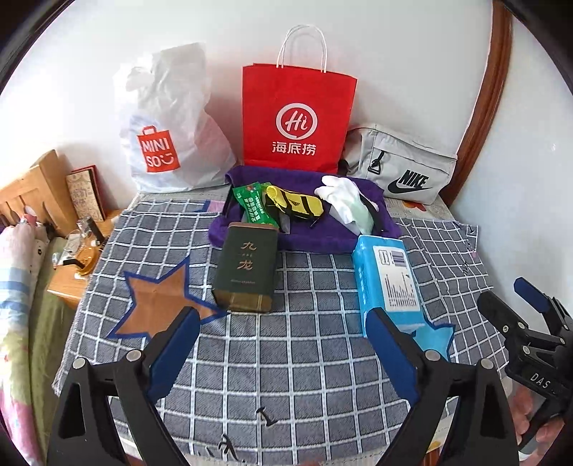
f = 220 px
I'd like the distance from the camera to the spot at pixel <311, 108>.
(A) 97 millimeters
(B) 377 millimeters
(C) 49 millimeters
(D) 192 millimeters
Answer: (B) 377 millimeters
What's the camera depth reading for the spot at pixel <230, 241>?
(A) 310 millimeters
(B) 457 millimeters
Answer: (A) 310 millimeters
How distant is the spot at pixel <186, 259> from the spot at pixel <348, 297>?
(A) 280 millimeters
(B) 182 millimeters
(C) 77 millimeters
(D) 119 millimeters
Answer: (A) 280 millimeters
